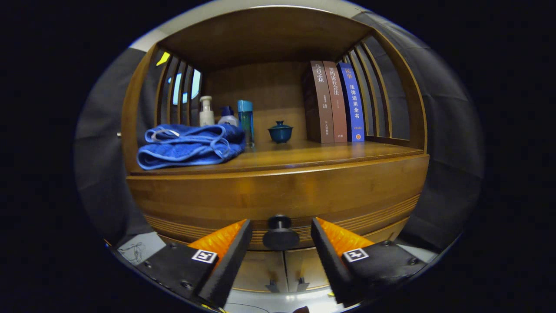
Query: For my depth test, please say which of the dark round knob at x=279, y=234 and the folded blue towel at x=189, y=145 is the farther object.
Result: the folded blue towel
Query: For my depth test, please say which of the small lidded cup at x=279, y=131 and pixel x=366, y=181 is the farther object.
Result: the small lidded cup at x=279, y=131
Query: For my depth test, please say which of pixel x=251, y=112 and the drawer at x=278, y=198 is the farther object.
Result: pixel x=251, y=112
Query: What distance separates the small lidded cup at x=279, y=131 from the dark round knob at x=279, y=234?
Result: Approximately 30.1 cm.
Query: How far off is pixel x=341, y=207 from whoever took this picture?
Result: Depth: 15.0 cm.
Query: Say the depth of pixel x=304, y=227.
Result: It's roughly 15.1 cm from the lens.
